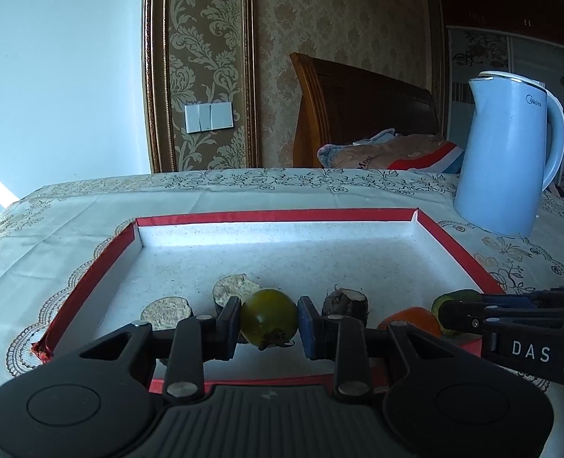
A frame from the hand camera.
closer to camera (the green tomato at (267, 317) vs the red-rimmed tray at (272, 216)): green tomato
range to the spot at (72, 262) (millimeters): 266
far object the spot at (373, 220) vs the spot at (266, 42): spot at (266, 42)
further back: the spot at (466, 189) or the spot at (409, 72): spot at (409, 72)
